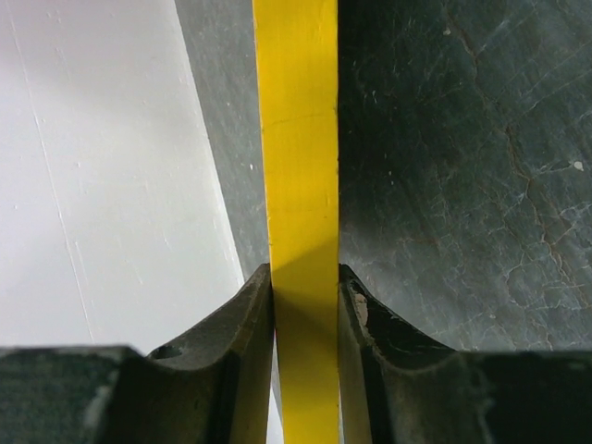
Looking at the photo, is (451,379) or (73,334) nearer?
(451,379)

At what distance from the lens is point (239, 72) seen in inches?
19.67

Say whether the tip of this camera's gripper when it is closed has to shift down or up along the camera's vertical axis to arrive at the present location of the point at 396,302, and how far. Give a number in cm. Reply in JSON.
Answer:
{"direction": "down", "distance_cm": 4.8}

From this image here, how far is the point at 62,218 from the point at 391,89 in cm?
52.4

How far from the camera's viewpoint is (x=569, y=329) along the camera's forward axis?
203 millimetres

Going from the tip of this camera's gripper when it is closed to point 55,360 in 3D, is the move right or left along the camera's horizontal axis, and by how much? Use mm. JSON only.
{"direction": "left", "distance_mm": 24}

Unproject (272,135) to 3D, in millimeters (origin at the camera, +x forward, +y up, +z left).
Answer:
(109, 24, 6)

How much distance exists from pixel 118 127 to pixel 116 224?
0.505 feet

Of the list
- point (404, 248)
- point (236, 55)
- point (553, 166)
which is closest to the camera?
point (553, 166)

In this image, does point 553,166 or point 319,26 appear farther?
point 553,166

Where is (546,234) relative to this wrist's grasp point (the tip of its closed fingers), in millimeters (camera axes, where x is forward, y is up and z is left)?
(54, 13, -127)

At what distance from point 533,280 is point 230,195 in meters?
0.481

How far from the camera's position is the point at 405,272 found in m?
0.308

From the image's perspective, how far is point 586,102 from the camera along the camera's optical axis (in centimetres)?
17.4

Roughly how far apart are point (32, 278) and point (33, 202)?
0.109 m

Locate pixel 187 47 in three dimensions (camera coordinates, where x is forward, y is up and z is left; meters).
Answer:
(0.659, 0.285, 0.177)

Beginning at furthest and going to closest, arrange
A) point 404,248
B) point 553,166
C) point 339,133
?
point 339,133
point 404,248
point 553,166

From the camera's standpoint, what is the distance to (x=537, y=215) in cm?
20.5

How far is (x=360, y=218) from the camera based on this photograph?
34.5cm

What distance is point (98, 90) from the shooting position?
632mm

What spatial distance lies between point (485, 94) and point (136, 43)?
24.29 inches

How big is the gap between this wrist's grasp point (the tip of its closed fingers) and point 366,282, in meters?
0.219

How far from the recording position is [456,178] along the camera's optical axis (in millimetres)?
247

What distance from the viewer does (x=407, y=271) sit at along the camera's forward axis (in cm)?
30.6

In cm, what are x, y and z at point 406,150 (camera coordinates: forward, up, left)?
(27.9, 5.1, -7.8)

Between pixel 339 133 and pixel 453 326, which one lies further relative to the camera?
pixel 339 133

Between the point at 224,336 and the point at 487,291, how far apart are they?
210 mm
